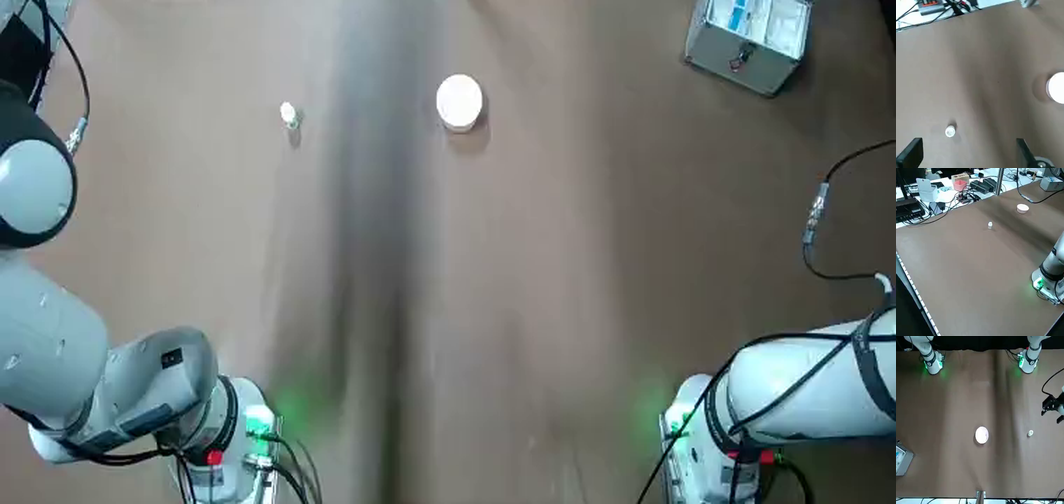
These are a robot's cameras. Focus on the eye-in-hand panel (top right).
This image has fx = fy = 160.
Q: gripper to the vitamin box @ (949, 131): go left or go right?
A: Relative to the gripper, the vitamin box @ (949, 131) is on the left.
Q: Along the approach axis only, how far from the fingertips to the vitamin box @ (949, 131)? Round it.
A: The along-axis distance from the fingertips to the vitamin box @ (949, 131) works out to 38 cm.
